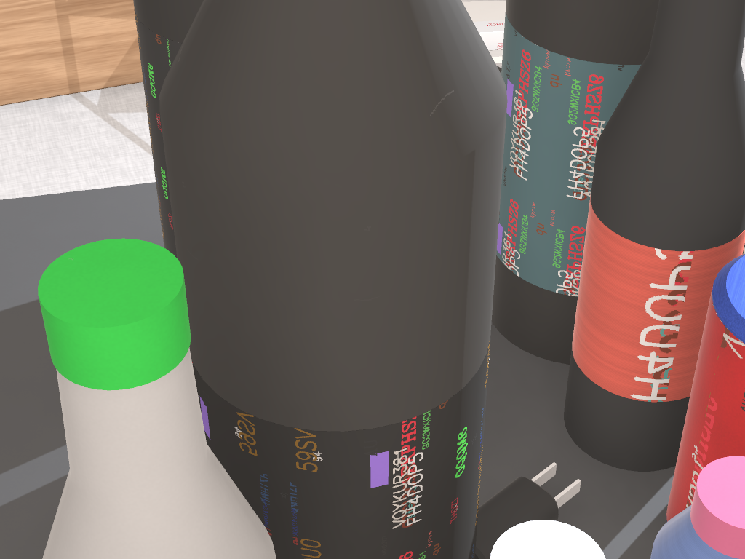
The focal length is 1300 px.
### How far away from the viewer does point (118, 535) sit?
Approx. 11.5 in

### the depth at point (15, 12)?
Approx. 96.4 in

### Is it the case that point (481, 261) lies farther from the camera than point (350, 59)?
Yep

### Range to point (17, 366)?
Approx. 23.4 in

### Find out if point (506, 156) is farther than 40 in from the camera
Nope

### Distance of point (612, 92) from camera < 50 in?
Yep

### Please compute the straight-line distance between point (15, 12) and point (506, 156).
Approx. 81.8 in

